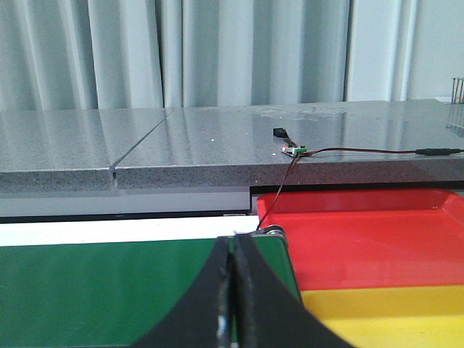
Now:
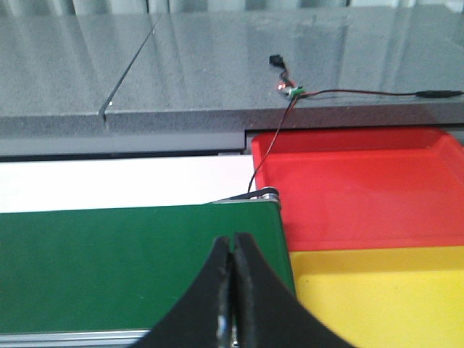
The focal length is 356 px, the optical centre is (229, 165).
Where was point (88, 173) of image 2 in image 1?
[90, 230]
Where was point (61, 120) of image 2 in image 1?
[72, 176]
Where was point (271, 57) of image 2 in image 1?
[275, 129]
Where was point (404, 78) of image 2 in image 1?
[403, 143]
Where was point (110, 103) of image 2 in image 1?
[121, 162]
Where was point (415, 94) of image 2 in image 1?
[416, 152]
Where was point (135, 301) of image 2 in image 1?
[125, 323]
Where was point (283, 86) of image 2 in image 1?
[286, 148]
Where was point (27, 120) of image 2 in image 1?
[40, 176]
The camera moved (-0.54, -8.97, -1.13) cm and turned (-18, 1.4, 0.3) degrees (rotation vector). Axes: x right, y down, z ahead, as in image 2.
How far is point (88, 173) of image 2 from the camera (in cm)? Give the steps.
Same point in image 1: (90, 230)
Lens distortion: small
Corrected for the turn = (90, 230) rotated by (18, -1.4, -0.3) degrees = (81, 118)
Disparity in y = 118 − 173 = -55 px
Pixels from centre = 118 − 165 = -47 px
Depth = (focal length × move down − pixels from centre × move ahead) ÷ disparity = (356 × (-8.97) − (-47) × (-1.13)) ÷ (-55) = (-3193.32 − 53.11) ÷ (-55) = -3246.43 ÷ (-55) = 59.0 cm
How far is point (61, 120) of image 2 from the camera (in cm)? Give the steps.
Same point in image 1: (72, 176)
Lens distortion: small
Corrected for the turn = (72, 176) rotated by (18, -1.4, -0.3) degrees = (55, 62)
Disparity in y = 62 − 120 = -58 px
Pixels from centre = 62 − 165 = -103 px
Depth = (focal length × move down − pixels from centre × move ahead) ÷ disparity = (356 × (-8.97) − (-103) × (-1.13)) ÷ (-58) = (-3193.32 − 116.39) ÷ (-58) = -3309.71 ÷ (-58) = 57.1 cm
